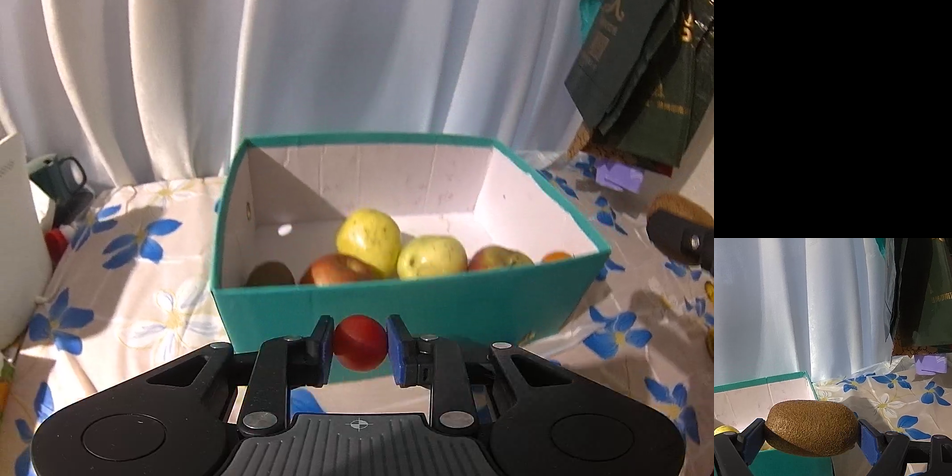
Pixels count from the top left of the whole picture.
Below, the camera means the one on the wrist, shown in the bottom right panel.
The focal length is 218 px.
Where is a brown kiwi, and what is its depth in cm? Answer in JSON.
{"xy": [812, 429], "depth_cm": 11.6}
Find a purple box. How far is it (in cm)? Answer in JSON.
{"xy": [931, 363], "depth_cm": 40.8}
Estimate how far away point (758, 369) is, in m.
0.57
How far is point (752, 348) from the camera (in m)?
0.54
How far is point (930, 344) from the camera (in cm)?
35.6
